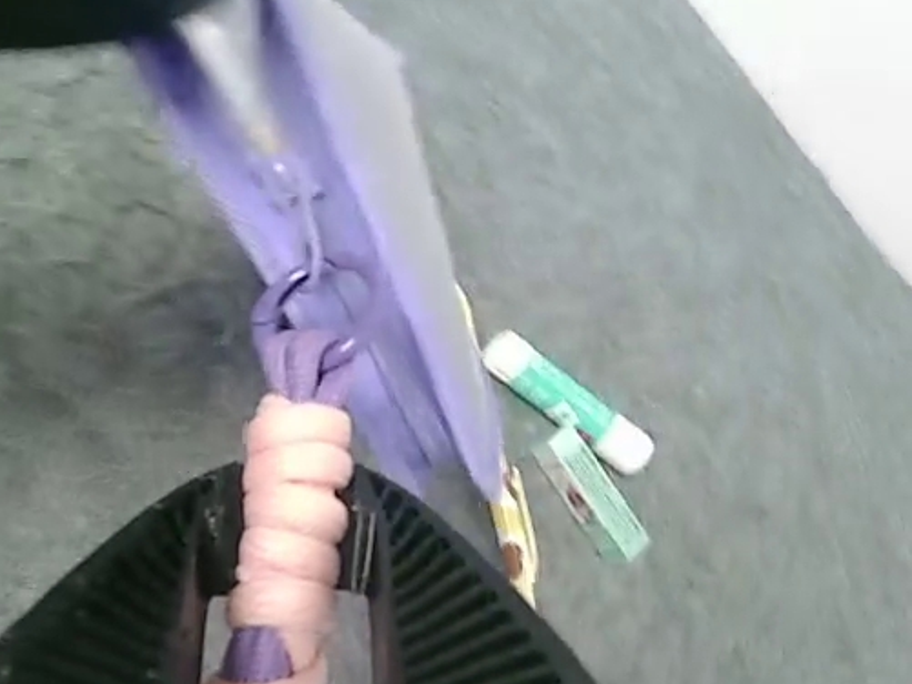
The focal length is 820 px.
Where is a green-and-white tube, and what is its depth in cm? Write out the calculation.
Position in the image: (514, 361)
Opposite edges: (490, 344), (645, 462)
Size in pixels = sqrt((645 - 490)^2 + (462 - 344)^2) = 195 px
Real size: about 8.4 cm
Distance from the camera = focal length * real size / size in pixels = 820 * 8.4 / 195 = 35.3 cm
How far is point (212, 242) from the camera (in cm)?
33.2
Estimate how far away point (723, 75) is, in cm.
47.7
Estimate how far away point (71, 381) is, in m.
0.296
